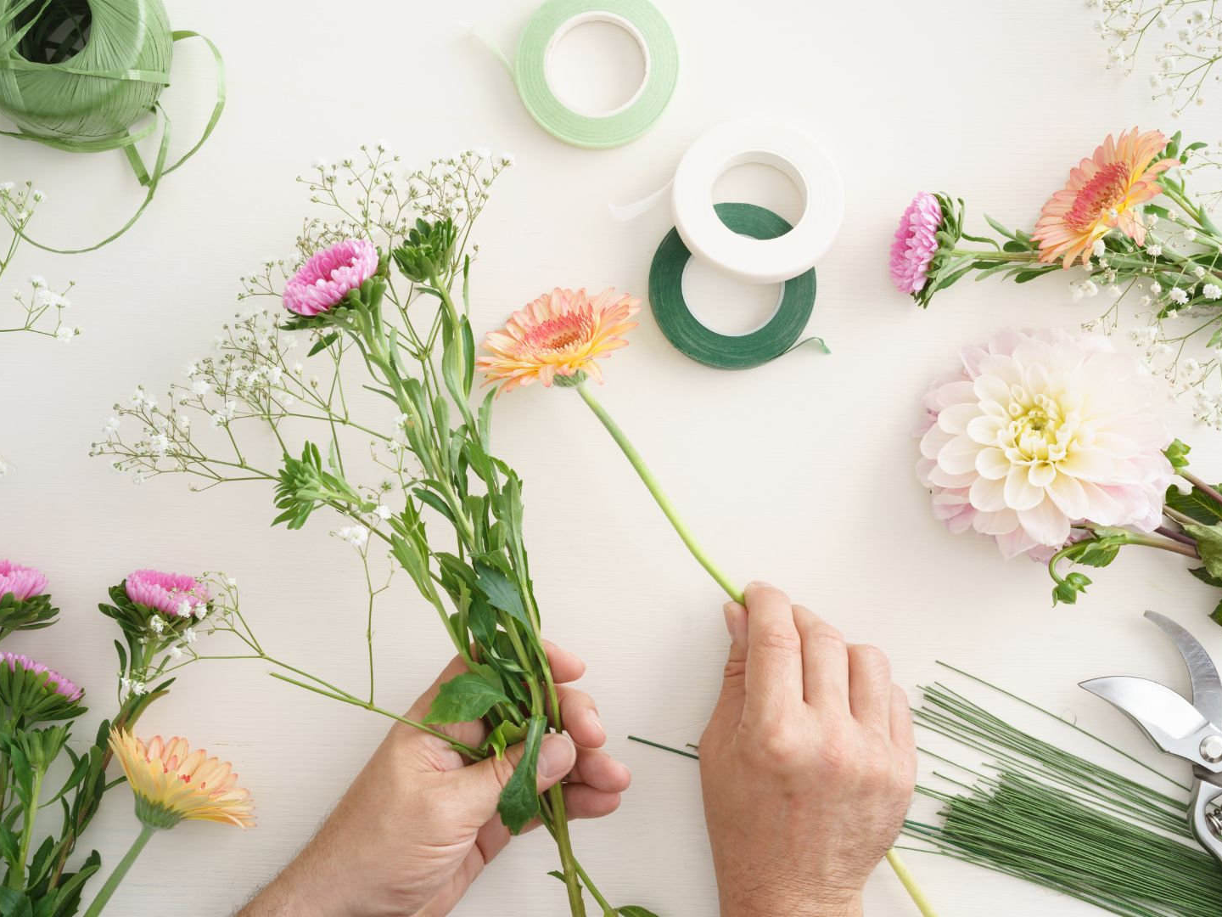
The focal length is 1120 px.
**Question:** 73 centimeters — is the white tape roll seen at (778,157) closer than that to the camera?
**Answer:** Yes

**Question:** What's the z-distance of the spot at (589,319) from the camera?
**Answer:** Around 41.9 centimeters

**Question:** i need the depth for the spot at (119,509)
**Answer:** Around 49.1 centimeters

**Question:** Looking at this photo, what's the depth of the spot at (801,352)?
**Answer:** Around 49.4 centimeters

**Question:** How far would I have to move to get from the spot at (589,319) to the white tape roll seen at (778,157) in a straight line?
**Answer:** Around 12.3 centimeters

